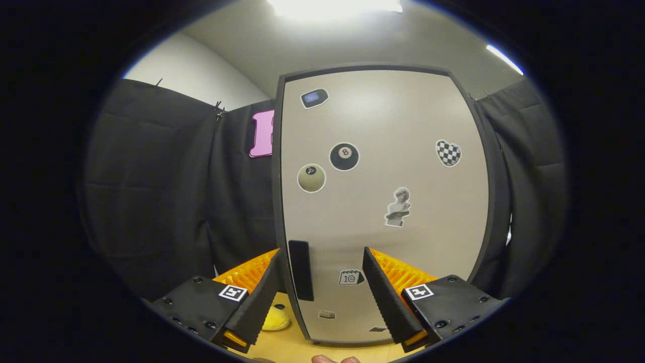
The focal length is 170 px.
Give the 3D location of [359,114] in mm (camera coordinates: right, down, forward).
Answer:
(57, -129, 232)

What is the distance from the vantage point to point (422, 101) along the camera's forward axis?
204 millimetres

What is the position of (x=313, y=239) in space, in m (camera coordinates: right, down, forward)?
(-0.015, 0.096, 0.243)

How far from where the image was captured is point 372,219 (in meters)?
0.224

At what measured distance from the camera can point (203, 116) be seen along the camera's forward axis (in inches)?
33.16

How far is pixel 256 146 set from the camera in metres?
0.899

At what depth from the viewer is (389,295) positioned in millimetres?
69

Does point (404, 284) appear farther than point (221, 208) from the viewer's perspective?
No

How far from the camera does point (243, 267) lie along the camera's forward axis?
9.8 centimetres

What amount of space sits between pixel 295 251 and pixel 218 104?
142.1 cm

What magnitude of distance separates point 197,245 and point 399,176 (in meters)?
1.109

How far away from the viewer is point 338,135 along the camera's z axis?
0.788 ft

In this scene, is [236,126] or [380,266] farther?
[236,126]

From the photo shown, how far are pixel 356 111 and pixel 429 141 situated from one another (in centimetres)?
13.0

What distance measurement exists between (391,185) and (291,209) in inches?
6.33

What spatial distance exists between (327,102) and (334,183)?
0.160 m

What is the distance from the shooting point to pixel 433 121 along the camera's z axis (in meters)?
0.200

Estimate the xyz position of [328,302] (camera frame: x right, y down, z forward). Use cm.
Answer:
(0.9, 25.4, 23.4)

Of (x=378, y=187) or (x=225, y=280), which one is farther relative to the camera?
(x=378, y=187)

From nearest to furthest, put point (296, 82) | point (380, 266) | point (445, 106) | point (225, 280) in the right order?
point (225, 280)
point (380, 266)
point (445, 106)
point (296, 82)

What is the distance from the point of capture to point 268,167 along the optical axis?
34.50 inches

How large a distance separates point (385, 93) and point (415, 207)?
0.721 ft

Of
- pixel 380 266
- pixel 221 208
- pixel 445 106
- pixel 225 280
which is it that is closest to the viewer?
pixel 225 280
